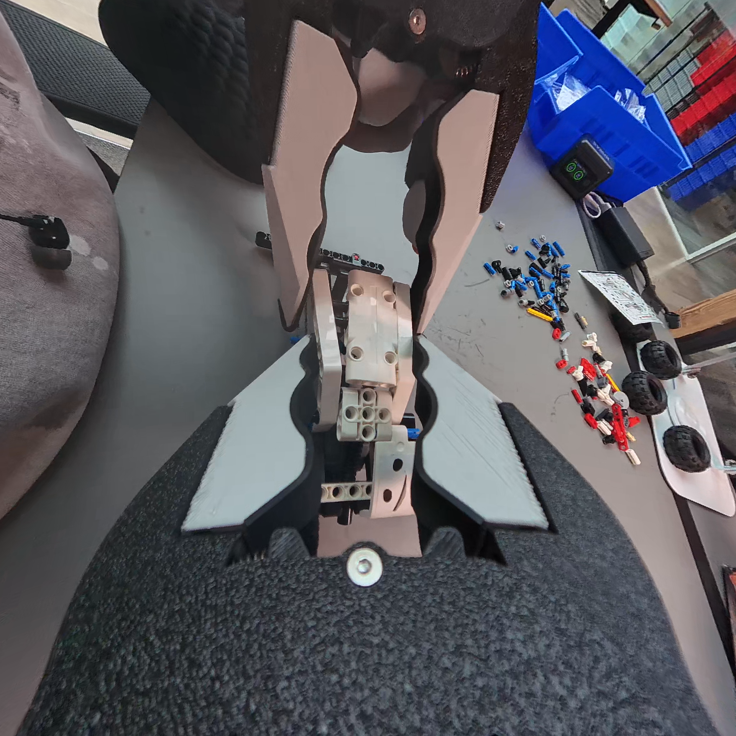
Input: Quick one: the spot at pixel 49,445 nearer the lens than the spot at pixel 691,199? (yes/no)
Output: yes
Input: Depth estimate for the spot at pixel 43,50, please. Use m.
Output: 0.267
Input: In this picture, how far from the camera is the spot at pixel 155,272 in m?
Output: 0.193
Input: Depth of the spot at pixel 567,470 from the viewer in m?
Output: 0.073
